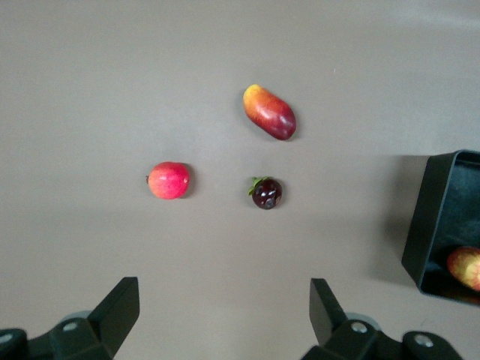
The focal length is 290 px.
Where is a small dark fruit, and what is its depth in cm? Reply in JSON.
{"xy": [265, 190], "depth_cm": 54.5}
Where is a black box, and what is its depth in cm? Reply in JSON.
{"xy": [445, 220], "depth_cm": 55.1}
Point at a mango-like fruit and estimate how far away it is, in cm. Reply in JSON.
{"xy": [265, 109], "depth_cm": 52.5}
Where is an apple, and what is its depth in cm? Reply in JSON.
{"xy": [169, 178], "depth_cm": 55.6}
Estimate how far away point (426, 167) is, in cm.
54.2
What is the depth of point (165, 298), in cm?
65.9
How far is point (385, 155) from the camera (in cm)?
55.4
